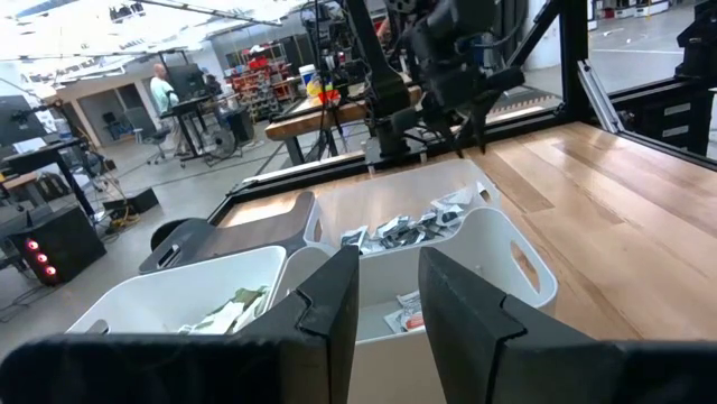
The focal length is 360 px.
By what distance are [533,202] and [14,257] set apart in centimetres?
386.8

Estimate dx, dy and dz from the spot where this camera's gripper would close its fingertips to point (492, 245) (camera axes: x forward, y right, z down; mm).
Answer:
(239, 116, 19)

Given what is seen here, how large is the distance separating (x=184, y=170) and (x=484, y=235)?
4.60m

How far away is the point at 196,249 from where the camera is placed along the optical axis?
1.629ft

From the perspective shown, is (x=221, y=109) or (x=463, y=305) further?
(x=221, y=109)

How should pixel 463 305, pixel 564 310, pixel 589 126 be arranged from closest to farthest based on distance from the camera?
pixel 463 305
pixel 564 310
pixel 589 126

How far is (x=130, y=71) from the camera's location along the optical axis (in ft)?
13.89

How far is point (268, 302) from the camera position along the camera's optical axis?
0.29 meters

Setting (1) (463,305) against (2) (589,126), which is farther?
(2) (589,126)

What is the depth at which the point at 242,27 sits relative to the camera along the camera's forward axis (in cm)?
422.4

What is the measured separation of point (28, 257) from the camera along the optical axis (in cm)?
267.8

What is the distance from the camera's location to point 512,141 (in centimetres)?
73.3

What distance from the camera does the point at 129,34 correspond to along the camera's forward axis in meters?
4.00

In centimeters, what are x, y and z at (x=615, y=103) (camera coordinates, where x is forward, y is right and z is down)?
(72.5, 51.3, -20.6)

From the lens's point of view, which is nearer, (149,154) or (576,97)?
(576,97)

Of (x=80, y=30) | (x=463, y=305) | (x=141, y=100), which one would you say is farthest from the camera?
(x=141, y=100)

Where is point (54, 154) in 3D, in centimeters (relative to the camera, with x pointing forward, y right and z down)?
(308.3, -264.1, -44.2)

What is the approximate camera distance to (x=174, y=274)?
1.267 ft

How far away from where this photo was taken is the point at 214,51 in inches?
170.02

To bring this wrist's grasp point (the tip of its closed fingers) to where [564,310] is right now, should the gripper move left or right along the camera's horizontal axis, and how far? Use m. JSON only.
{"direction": "right", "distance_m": 0.162}

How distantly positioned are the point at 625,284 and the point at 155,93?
4.91 meters

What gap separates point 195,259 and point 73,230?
10.385 feet

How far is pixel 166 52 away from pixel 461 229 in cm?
485.1

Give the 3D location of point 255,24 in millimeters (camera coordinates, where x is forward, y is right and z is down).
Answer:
(4199, -1231, -2113)

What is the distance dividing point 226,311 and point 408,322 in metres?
0.17

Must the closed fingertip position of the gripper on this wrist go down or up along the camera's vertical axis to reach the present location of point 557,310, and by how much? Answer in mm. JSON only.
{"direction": "down", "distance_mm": 70}

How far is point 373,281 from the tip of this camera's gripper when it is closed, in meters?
0.26
